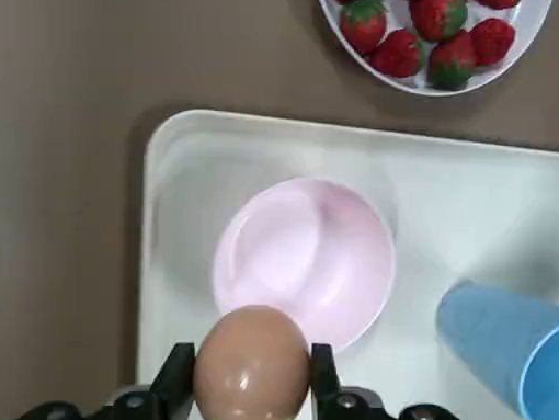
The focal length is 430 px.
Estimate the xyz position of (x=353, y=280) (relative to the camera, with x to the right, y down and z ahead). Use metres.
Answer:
(0.053, 0.051, 0.306)

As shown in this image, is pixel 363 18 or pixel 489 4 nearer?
pixel 363 18

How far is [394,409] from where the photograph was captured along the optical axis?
0.35 metres

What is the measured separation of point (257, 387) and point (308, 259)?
18.2 cm

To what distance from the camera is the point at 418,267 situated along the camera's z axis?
1.119 ft

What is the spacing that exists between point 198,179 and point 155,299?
0.293 ft

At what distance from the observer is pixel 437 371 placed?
359 millimetres

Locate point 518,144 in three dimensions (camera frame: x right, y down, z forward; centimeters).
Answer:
(19.5, -5.3, 34.9)

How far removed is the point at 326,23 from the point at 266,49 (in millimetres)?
46

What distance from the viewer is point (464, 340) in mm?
315

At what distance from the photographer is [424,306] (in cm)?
34.7

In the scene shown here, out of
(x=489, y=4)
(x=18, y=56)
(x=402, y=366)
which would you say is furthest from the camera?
(x=402, y=366)

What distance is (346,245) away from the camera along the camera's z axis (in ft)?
1.00

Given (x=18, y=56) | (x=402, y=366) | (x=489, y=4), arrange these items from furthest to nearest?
(x=402, y=366), (x=489, y=4), (x=18, y=56)

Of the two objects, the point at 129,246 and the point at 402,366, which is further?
the point at 402,366

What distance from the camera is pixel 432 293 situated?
1.140 feet

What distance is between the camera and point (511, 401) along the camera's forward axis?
268 millimetres

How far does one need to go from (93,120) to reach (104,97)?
0.053 ft

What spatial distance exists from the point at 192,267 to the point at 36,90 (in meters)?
0.15

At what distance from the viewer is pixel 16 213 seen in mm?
268

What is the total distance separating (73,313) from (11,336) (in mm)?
42

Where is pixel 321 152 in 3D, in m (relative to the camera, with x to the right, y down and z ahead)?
(0.030, -0.041, 0.308)
